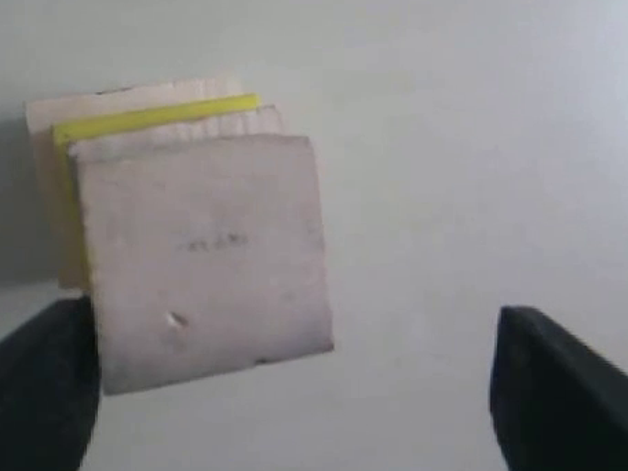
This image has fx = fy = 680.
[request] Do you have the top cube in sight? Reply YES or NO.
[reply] YES
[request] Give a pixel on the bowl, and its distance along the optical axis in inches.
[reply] no bowl visible
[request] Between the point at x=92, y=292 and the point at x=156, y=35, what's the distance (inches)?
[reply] 9.4 inches
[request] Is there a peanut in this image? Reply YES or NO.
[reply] NO
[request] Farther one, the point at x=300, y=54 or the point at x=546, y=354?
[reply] the point at x=300, y=54
